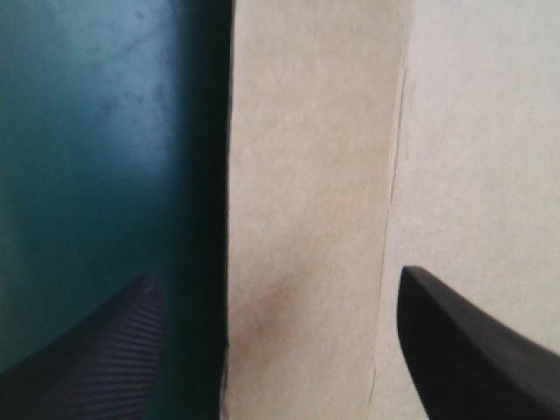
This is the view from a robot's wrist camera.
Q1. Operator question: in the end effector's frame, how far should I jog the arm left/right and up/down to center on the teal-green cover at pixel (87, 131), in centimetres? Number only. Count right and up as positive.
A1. [-6.5, 3.8]

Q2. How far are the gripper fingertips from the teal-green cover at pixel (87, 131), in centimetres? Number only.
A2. 8.7

